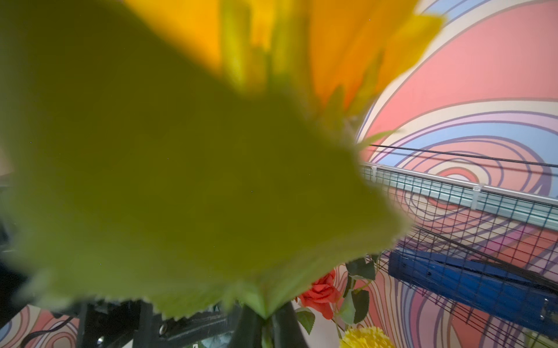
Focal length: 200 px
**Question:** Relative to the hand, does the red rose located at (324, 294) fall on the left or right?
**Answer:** Right.

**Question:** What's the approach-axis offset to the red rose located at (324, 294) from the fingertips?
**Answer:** Around 96 mm.

